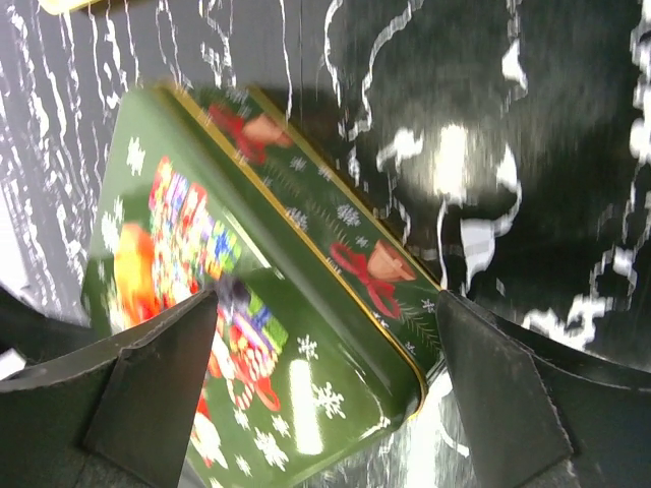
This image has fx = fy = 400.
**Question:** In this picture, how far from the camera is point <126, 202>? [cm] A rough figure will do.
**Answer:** 18 centimeters

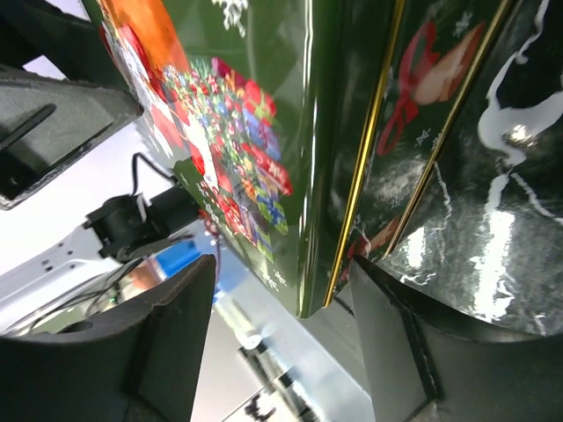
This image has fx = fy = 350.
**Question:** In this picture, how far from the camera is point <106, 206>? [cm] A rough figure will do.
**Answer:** 47 centimeters

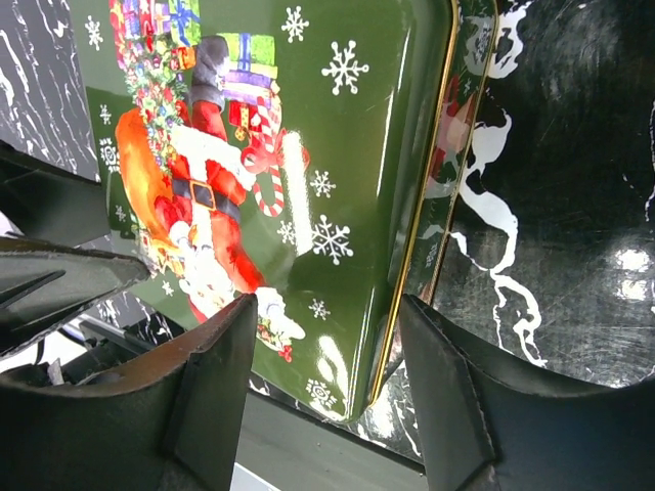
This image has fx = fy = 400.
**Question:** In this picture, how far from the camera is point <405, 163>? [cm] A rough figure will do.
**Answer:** 11 centimeters

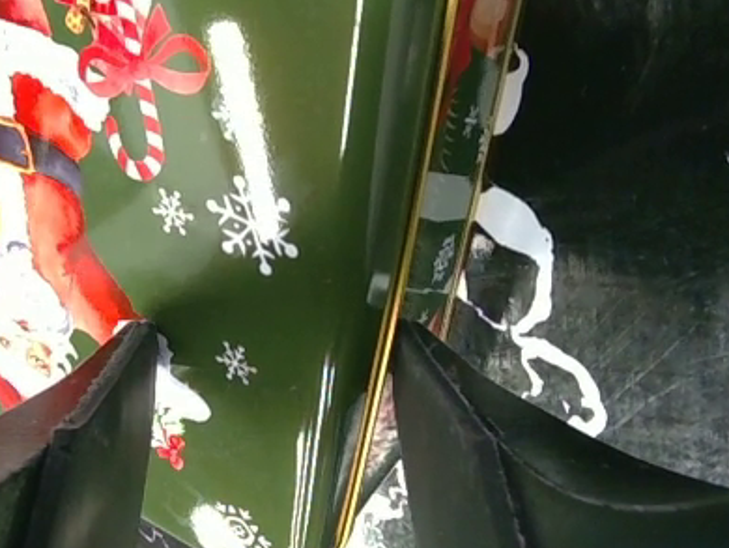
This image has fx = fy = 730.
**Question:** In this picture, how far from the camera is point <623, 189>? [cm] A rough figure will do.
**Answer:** 15 centimeters

